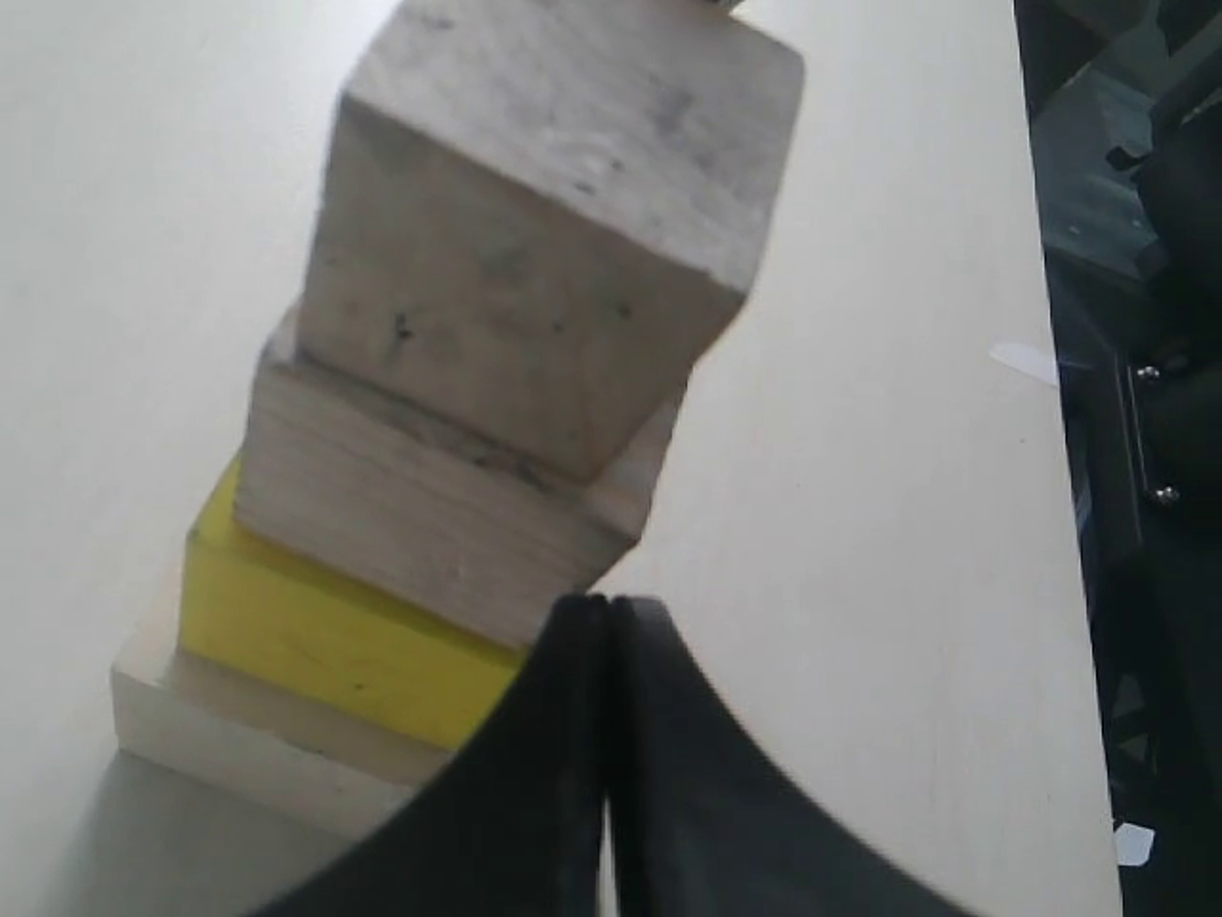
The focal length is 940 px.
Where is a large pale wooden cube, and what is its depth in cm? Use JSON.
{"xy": [554, 172], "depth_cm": 8.1}
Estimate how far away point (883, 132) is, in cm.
52.6
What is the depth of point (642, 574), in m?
0.332
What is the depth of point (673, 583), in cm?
33.4
